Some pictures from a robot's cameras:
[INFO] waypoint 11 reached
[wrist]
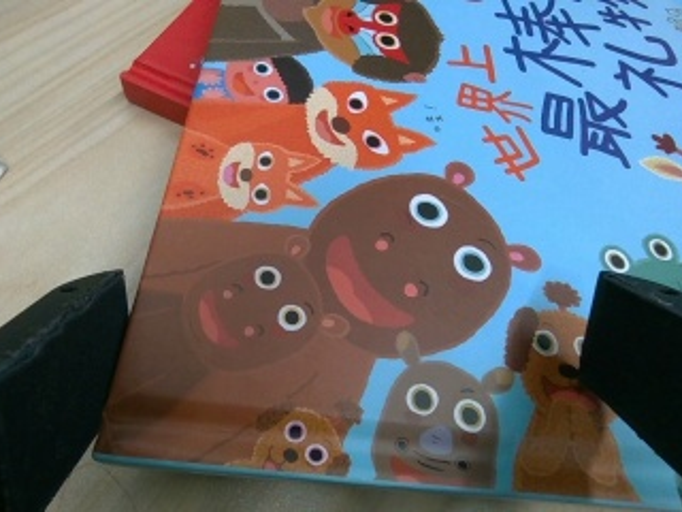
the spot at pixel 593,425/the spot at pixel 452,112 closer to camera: The spot at pixel 593,425
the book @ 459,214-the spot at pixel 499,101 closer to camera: The book @ 459,214
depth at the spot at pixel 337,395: 84mm
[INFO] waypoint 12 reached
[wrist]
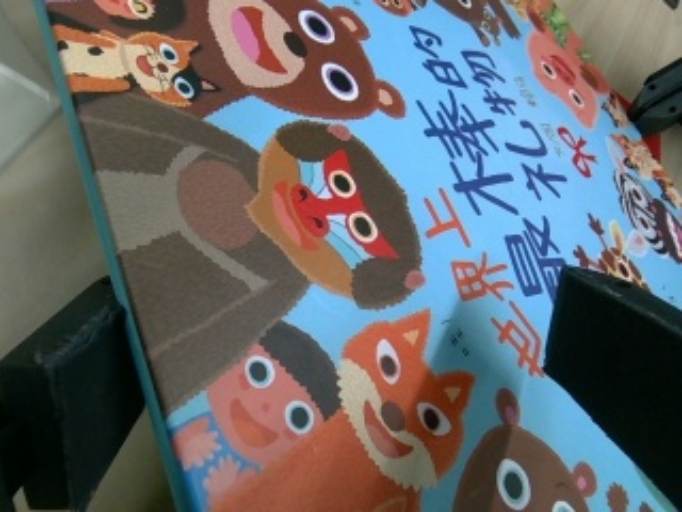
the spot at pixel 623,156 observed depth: 221mm
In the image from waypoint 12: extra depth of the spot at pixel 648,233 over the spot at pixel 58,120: 60mm
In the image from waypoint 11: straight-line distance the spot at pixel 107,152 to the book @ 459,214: 109mm
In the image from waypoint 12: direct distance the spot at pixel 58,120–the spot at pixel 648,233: 230mm
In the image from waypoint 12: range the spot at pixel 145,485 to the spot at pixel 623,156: 234mm
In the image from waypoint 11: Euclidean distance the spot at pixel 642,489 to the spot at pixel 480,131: 85mm
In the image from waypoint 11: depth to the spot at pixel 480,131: 121mm
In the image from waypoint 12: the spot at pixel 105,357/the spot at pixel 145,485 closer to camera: The spot at pixel 105,357
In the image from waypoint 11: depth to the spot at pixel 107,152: 141mm
